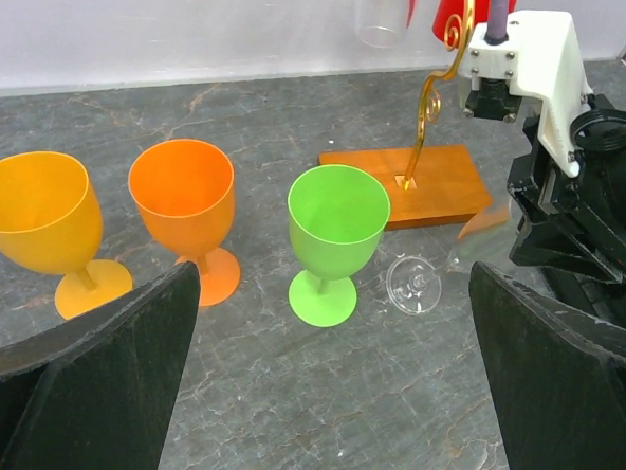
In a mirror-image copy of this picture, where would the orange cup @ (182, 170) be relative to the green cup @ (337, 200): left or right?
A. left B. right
B
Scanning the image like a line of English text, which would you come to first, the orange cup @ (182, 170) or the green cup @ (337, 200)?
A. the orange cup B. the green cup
A
